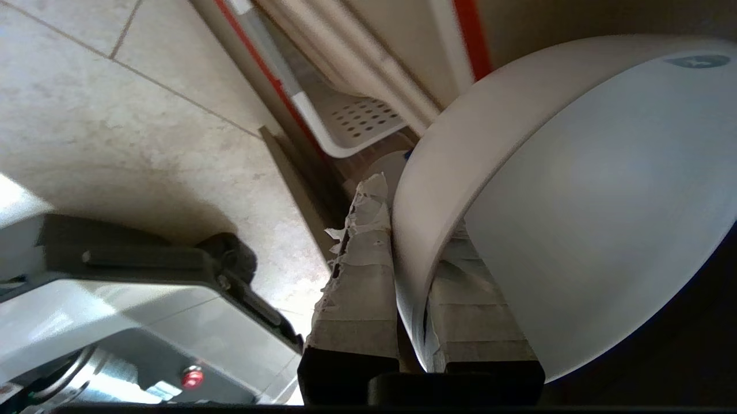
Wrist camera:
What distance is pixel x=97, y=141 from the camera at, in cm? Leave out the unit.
54.3
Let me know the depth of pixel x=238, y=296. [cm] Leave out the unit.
50.2
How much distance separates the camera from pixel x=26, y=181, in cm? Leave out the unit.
52.9
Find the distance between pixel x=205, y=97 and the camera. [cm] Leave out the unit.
57.3
